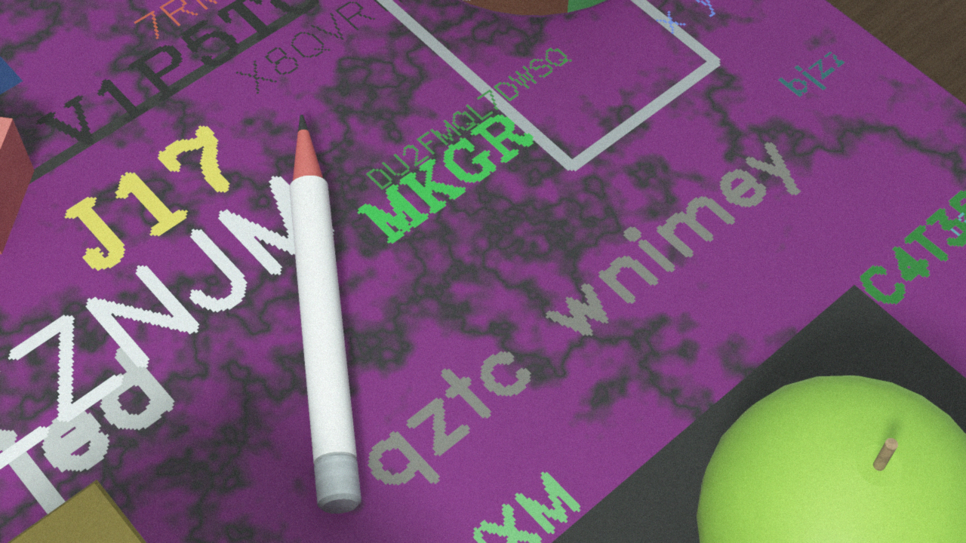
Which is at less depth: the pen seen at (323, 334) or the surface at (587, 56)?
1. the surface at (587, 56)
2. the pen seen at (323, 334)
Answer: 2.
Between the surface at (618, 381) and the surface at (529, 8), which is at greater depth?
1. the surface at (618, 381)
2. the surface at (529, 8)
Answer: 2.
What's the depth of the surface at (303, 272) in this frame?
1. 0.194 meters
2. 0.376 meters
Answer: 2.
